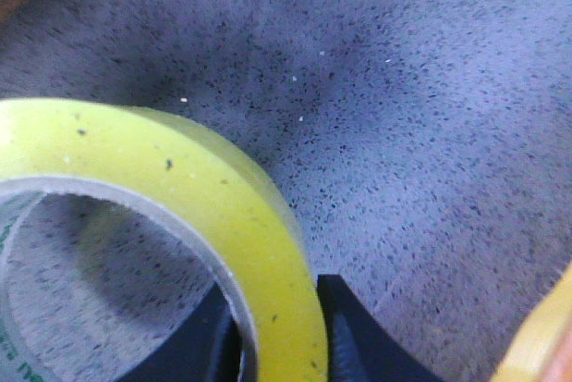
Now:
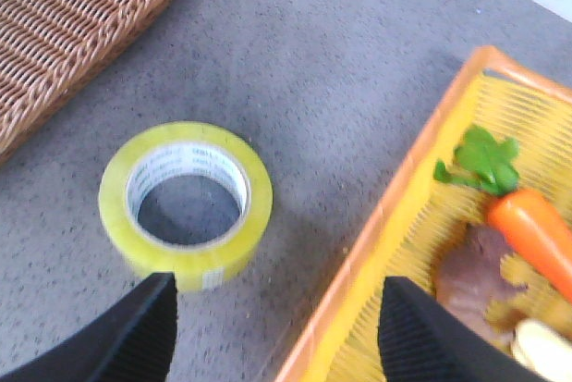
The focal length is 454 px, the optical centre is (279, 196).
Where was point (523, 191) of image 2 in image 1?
out of view
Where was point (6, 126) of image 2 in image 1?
out of view
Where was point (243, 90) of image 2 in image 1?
[297, 30]
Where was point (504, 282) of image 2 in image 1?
out of view
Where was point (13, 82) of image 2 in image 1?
out of view
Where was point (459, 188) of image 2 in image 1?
out of view
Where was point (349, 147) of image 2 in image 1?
[463, 147]
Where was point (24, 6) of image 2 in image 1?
out of view
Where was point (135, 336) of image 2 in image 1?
on the gripper
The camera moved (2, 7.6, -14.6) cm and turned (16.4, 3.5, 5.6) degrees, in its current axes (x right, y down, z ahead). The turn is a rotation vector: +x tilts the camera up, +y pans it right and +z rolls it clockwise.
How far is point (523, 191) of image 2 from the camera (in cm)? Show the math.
In image 1: out of view, so can't triangulate
Depth ≈ 33.8 cm
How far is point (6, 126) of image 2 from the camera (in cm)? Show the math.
In image 1: out of view, so can't triangulate
Depth ≈ 30.3 cm
